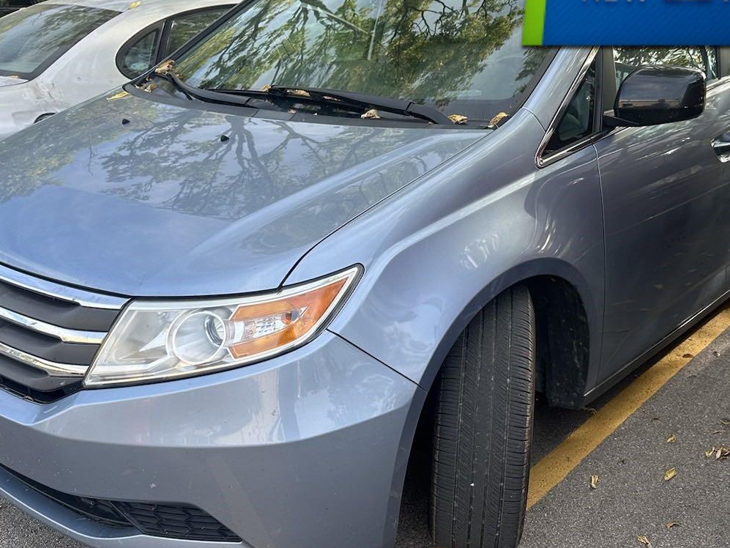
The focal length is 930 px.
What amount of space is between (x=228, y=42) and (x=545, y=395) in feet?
5.90

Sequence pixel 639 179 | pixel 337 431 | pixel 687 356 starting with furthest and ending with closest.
pixel 687 356 > pixel 639 179 > pixel 337 431

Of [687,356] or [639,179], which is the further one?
[687,356]

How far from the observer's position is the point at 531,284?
2.67m

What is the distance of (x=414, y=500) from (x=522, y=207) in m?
1.09

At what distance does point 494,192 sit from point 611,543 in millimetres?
1148

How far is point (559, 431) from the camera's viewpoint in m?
3.44

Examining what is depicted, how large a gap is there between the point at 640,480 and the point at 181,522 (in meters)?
1.62

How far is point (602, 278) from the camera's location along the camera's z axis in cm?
282

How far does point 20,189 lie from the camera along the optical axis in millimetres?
2753

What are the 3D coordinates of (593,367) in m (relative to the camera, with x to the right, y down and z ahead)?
(0.73, 0.30, 2.92)

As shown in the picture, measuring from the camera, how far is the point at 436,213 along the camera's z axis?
7.63ft

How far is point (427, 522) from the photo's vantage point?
2.81 m

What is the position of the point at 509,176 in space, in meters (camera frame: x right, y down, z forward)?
(0.40, -0.27, 2.53)

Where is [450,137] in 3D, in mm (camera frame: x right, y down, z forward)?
(243, -386, 2612)

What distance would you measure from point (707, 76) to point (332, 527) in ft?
7.49

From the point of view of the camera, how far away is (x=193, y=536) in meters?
2.22

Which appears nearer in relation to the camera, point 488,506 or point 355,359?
point 355,359

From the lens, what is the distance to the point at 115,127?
3063mm

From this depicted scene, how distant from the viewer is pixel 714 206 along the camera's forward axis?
3362mm

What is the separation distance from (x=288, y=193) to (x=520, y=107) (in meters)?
0.77

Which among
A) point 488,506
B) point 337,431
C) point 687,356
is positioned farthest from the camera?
point 687,356

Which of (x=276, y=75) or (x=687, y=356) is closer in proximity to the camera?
(x=276, y=75)
